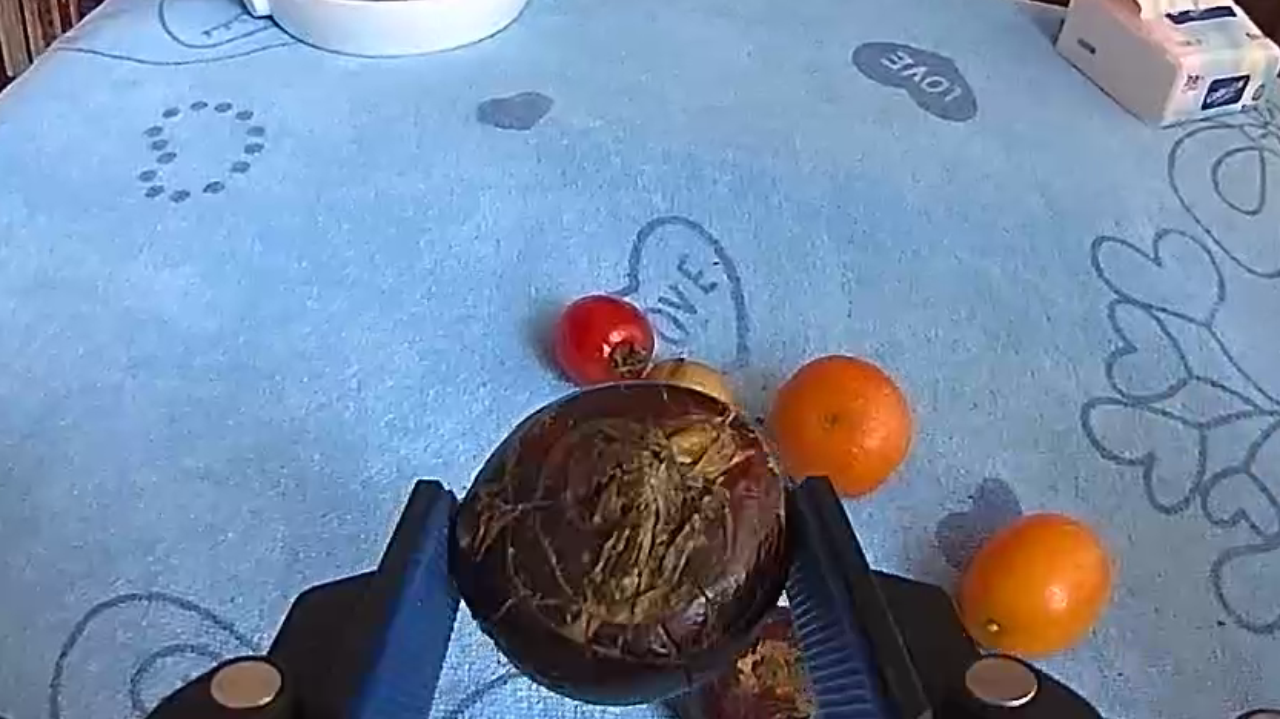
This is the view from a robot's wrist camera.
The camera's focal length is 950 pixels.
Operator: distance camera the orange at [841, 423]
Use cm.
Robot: 25 cm
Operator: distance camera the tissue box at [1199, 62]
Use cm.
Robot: 45 cm
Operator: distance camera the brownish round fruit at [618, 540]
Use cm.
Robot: 11 cm
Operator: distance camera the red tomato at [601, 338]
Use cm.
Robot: 27 cm
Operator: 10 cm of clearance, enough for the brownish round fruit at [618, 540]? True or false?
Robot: true
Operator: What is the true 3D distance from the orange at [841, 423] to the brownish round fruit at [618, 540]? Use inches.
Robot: 6 in
